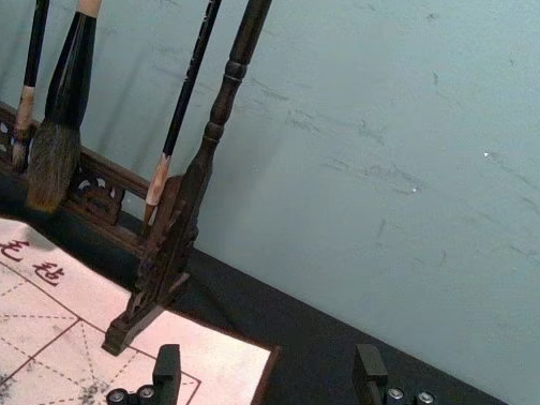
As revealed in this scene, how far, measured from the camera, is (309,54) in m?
0.371

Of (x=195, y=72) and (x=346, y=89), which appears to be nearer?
(x=195, y=72)

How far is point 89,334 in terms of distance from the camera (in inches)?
11.33

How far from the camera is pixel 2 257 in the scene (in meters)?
0.310

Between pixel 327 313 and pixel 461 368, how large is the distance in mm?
139

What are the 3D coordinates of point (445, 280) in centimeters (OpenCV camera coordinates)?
(16.2, 7.2, 39.4)

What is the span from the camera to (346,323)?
1.394 ft

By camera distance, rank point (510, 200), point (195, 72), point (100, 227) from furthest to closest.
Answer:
point (510, 200) > point (100, 227) > point (195, 72)

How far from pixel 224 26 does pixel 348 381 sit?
327mm

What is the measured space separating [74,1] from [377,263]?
15.42 inches

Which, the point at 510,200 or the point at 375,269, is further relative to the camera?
the point at 375,269

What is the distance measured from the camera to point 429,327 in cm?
40.9

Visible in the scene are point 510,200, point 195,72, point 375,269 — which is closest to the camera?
point 195,72

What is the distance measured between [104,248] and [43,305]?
9.4 centimetres

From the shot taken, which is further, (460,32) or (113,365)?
(460,32)

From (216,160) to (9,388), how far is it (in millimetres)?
256

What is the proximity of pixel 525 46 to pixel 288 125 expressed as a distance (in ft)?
0.630

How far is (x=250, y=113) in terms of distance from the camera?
0.395m

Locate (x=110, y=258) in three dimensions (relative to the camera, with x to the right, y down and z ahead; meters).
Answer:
(-0.143, 0.051, 0.370)

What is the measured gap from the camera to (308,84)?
378 mm

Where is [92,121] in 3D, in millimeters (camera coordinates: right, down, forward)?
(-186, -85, 436)

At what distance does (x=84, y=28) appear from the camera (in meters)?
0.262

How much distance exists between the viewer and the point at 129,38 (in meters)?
0.405
